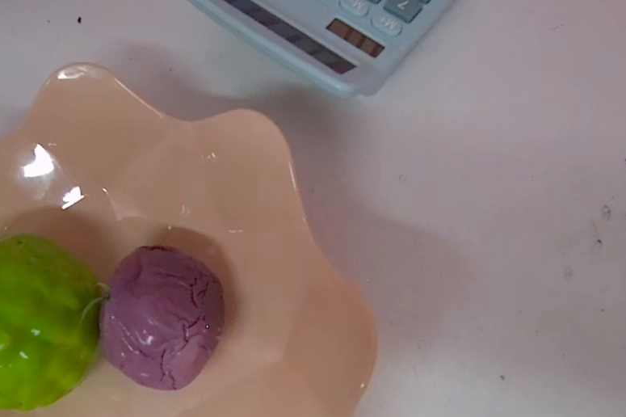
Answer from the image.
Seen from the camera, in which direction would pushing the green ball @ (10,326) sideways never bring it nearer to the purple ball @ (161,316): right or left? left
Is the strip of image to the left of the purple ball @ (161,316) wider than the strip to its right? no
